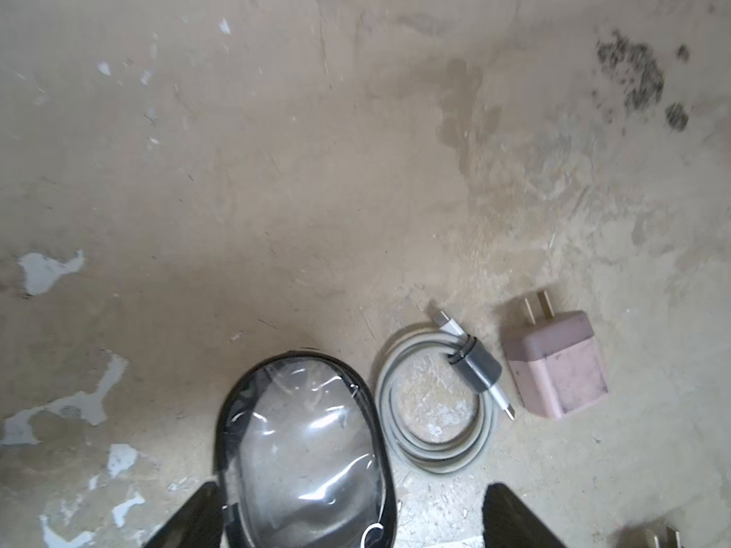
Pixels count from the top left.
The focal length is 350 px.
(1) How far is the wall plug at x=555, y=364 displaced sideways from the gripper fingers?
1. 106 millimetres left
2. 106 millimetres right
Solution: 2. 106 millimetres right
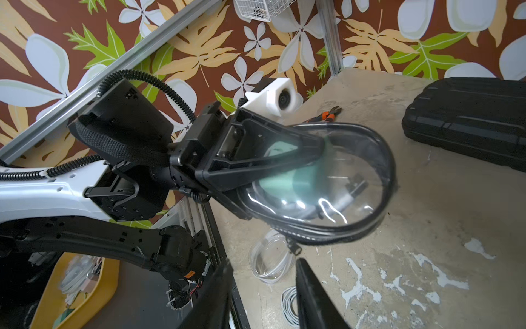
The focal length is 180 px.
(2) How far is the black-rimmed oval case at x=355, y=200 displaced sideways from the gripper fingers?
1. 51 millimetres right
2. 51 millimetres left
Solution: 1. 51 millimetres right
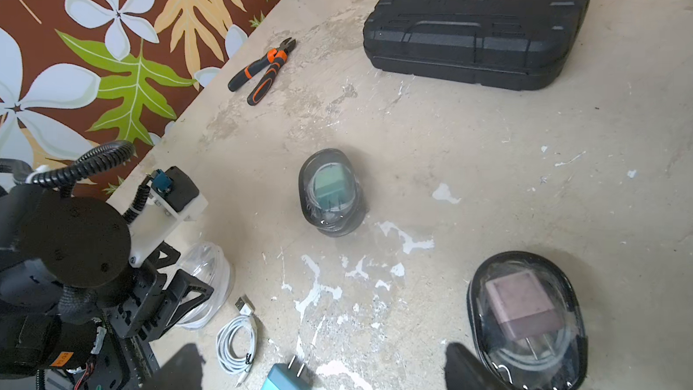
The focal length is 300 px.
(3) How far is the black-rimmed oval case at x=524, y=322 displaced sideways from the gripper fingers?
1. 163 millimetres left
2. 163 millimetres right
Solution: 2. 163 millimetres right
